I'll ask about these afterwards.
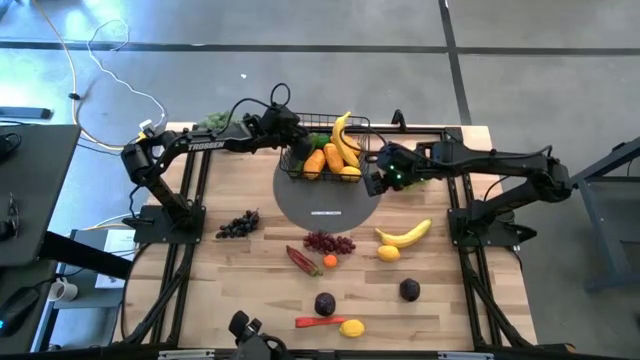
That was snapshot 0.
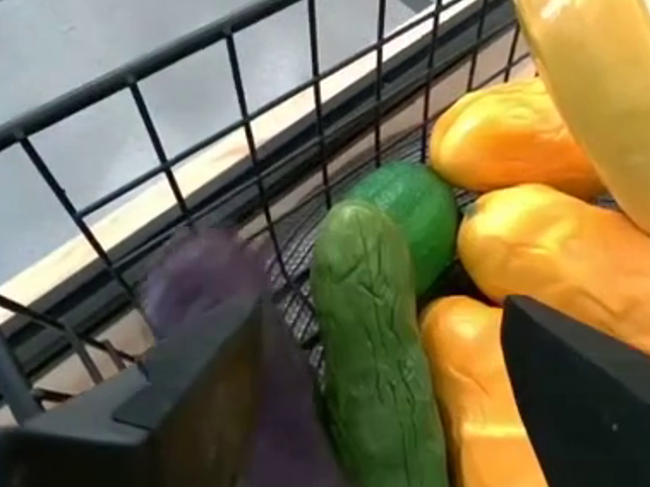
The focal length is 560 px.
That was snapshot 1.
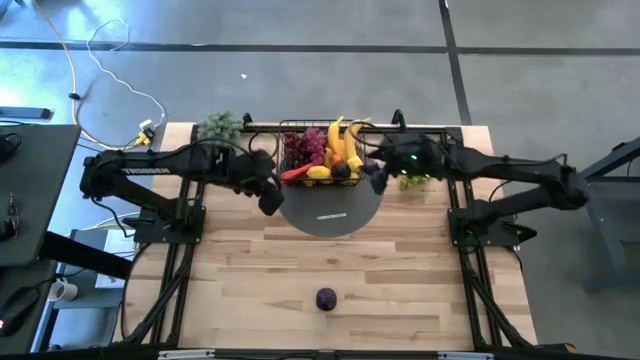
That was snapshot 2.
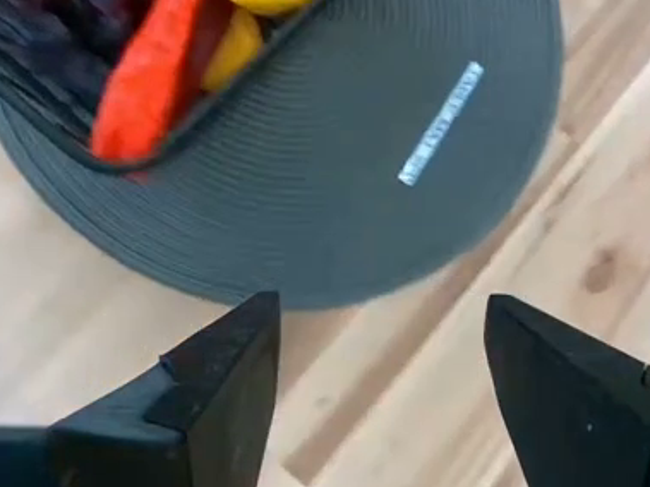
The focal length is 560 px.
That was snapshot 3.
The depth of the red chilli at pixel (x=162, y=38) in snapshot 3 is 9 inches.
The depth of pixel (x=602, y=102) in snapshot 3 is 15 inches.
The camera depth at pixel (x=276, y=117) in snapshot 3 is 13 inches.
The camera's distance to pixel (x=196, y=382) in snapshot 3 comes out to 3 inches.
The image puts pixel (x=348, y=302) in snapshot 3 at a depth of 13 inches.
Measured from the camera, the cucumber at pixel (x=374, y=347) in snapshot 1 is 7 inches away.
